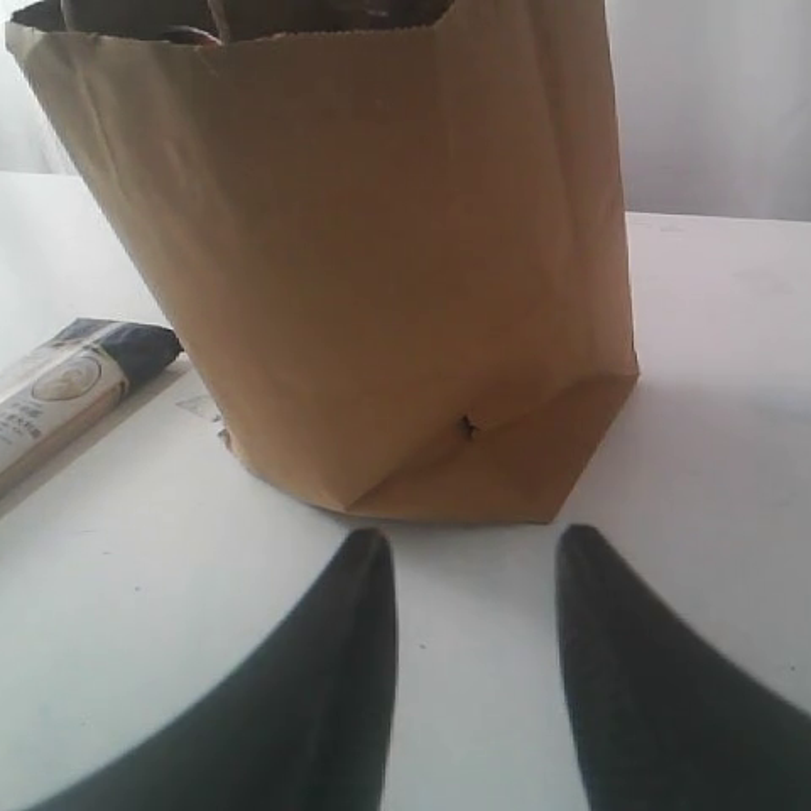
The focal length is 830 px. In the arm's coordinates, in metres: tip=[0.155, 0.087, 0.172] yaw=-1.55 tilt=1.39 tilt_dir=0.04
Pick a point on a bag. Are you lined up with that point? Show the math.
Bag: at (377, 254)
Spot straight below the gripper: below the picture
Gap right in the picture ≈ -0.030 m
Gap up in the picture ≈ 0.194 m
Picture right, in the arm's axes = (cos(yaw), sin(yaw)) = (cos(-1.55), sin(-1.55)) = (0.021, -1.000)
Picture up, in the arm's axes = (-sin(yaw), cos(yaw)) = (1.000, 0.021)
Move = gap right × picture right + gap up × picture up = -0.030 × (0.021, -1.000) + 0.194 × (1.000, 0.021) = (0.193, 0.034) m
Goal = tip + move = (0.155, 0.087) + (0.193, 0.034) = (0.348, 0.121) m
Distance to move = √(0.193² + 0.034²) = 0.196 m
Lined up (within 0.02 m)? 0.196 ≥ 0.02, so no
